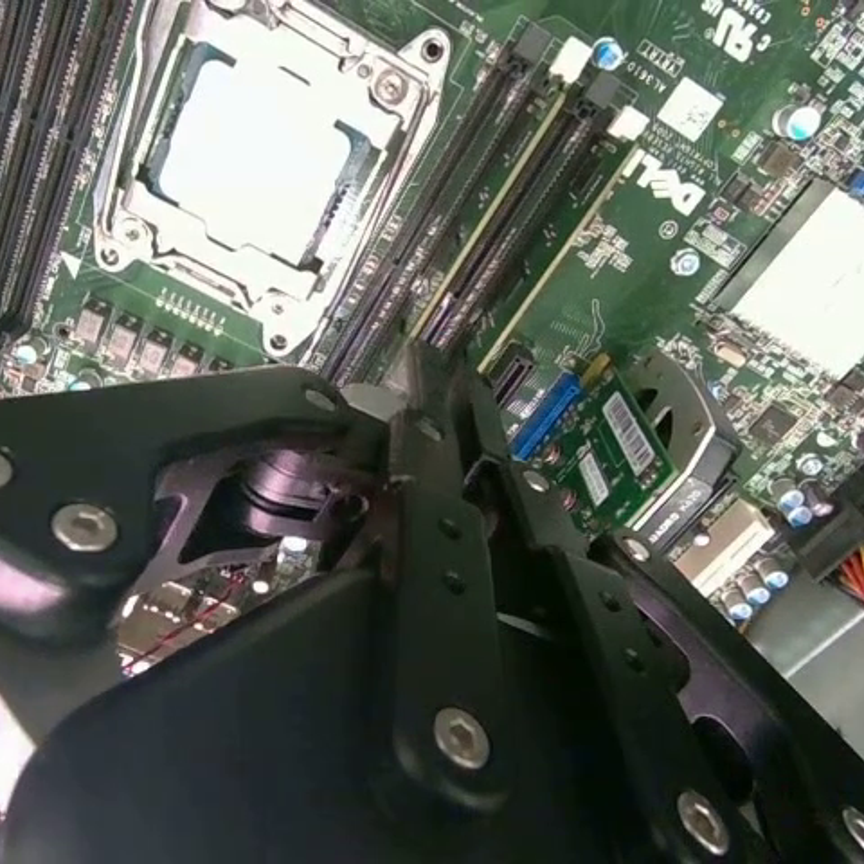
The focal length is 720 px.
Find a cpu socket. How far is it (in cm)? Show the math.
Location: (274, 134)
Opposite edges: (142, 83), (387, 208)
Size in pixels = sqrt((387 - 142)^2 + (208 - 83)^2) = 275 px
Physical size: about 7.2 cm
Depth = focal length * physical size / size in pixels = 720 * 7.2 / 275 = 18.9 cm
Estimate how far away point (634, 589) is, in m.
0.12
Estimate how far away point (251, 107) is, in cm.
18.5
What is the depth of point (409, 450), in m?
0.12
